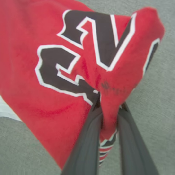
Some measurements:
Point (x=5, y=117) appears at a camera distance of 17 cm.
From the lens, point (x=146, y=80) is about 15 cm away.
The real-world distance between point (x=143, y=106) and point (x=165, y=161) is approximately 7 cm.
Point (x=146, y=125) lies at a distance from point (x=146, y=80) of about 6 cm.
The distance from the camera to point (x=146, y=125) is 14 cm.
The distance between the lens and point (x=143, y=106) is 14 cm.
